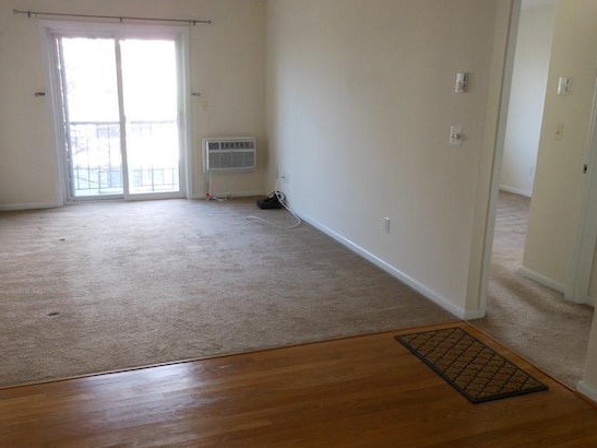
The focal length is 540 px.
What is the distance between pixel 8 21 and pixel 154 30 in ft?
5.03

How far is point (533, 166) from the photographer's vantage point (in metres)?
7.41

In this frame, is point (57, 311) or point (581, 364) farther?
point (57, 311)

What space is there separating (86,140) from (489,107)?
5.04 meters

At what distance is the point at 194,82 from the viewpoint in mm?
6678

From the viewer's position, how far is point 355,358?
2879mm

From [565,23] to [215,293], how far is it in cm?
314

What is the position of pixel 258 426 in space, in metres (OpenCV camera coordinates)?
(-0.17, 0.86, 2.27)

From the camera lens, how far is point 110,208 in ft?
20.8

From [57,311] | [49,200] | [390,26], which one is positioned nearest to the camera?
[57,311]

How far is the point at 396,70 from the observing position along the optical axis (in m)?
4.03

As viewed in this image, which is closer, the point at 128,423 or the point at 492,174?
the point at 128,423

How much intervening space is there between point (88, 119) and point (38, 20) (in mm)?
1176

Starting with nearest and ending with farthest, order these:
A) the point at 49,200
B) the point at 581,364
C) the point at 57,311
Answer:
the point at 581,364, the point at 57,311, the point at 49,200

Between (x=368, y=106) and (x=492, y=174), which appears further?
(x=368, y=106)

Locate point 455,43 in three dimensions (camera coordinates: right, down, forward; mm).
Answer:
(979, -1124, 3377)

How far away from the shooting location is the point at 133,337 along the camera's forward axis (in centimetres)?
307

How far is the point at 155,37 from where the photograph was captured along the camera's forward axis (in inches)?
254

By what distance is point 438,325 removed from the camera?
3.33 m

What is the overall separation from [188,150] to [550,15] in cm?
495

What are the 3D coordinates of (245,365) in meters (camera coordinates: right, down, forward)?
(-0.28, 0.74, 2.78)

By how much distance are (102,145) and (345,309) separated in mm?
4383

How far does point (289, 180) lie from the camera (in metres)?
6.47
